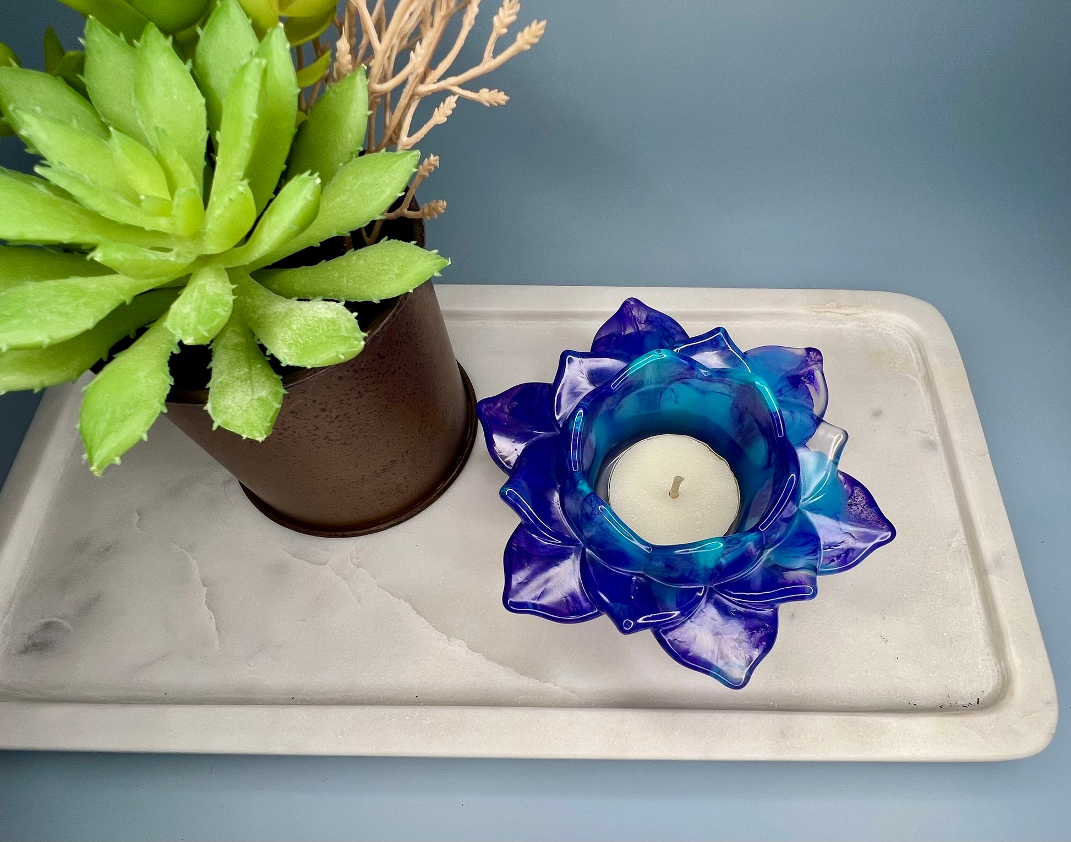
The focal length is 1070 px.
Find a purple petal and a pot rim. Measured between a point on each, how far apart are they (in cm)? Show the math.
Purple petal: pixel (722, 640), depth ≈ 29.6 cm
Pot rim: pixel (306, 372), depth ≈ 26.1 cm
Gap across the image ≈ 13.0 cm
Depth gap = 29.6 − 26.1 = 3.5 cm
Straight-line distance = √(gap across the image² + depth gap²) = √(13.0² + 3.5²) = 13.5 cm
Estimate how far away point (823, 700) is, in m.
0.321
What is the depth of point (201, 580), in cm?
34.6
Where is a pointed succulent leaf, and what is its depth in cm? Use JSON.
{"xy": [359, 274], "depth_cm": 25.7}
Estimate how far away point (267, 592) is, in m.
0.342
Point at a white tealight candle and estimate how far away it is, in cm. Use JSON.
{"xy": [674, 490], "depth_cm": 30.6}
